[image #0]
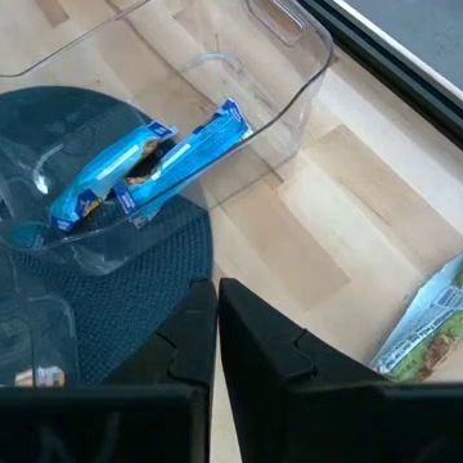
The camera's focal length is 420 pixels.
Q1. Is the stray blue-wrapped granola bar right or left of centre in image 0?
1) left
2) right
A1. 1

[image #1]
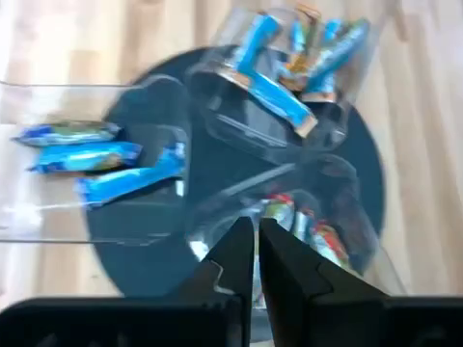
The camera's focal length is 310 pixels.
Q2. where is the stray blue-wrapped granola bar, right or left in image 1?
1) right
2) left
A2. 2

